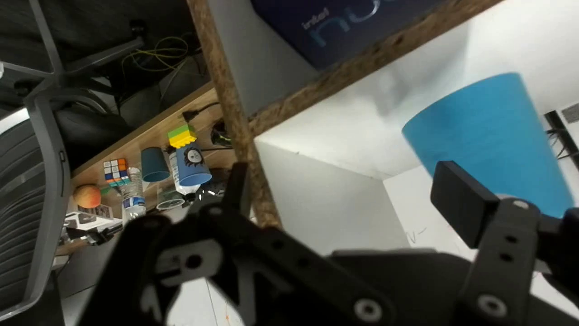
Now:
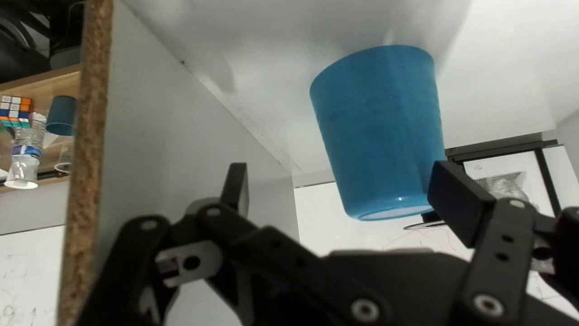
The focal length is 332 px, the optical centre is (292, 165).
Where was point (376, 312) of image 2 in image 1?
on the gripper
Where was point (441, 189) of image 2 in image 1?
on the gripper
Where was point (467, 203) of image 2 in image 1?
on the gripper
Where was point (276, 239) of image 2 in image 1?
on the gripper
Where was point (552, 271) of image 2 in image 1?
on the gripper
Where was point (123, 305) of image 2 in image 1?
on the gripper
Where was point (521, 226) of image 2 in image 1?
on the gripper
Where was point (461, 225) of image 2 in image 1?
on the gripper
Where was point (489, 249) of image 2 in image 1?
on the gripper
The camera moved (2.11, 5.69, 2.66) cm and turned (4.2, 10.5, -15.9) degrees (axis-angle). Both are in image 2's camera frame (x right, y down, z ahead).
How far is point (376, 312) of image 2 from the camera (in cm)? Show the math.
Match in image 1: it moves with the camera, so can't triangulate
Estimated depth ≈ 6.6 cm
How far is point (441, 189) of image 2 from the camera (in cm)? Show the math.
Match in image 1: it moves with the camera, so can't triangulate
Estimated depth ≈ 14.5 cm
